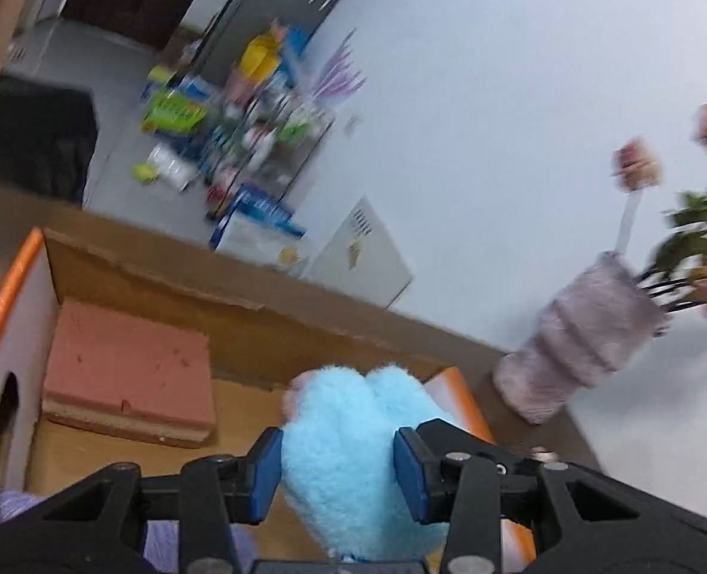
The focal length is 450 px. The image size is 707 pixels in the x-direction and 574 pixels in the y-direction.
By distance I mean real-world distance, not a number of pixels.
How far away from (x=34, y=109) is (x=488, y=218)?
1040mm

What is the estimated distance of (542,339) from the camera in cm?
54.1

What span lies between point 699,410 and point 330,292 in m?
0.597

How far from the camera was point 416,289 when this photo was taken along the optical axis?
3.771 feet

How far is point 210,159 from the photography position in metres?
2.158

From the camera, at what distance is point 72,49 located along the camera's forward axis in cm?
263.3

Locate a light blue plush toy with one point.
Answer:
(345,409)

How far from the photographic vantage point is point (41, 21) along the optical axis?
267.2cm

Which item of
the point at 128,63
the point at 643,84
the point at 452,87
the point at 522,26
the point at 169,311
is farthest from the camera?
the point at 128,63

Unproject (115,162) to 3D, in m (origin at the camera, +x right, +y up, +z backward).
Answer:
(-1.126, 0.620, -1.868)

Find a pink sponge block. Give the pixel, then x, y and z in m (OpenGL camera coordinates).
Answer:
[129,385], at (-0.121, -0.051, -0.216)

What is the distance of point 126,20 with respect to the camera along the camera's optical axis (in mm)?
3267

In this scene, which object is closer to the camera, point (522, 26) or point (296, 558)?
point (296, 558)

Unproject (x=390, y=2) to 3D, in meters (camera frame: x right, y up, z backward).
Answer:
(0.180, 1.351, -1.795)

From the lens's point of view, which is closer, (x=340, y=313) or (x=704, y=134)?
(x=704, y=134)

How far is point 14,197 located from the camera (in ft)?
0.973

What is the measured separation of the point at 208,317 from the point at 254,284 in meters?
0.147

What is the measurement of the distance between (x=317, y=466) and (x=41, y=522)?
0.088 meters

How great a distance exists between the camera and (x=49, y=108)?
2.273 ft
